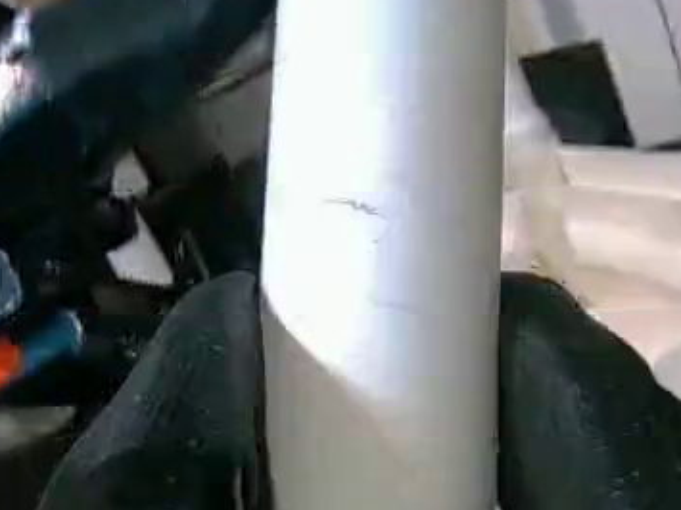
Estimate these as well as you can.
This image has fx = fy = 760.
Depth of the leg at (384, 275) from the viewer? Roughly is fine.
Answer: Around 90mm.
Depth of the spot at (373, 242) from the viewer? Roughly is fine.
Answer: Around 91mm.
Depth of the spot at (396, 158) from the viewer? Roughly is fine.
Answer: Around 93mm.
